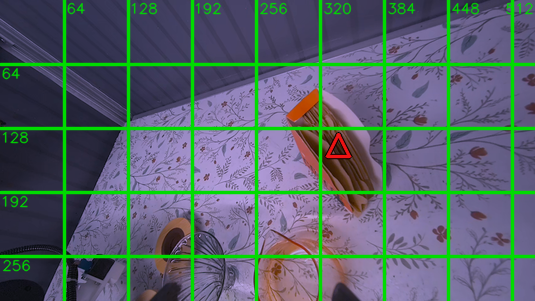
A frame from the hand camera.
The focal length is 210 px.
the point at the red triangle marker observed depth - 25.8 centimetres
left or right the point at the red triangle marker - right
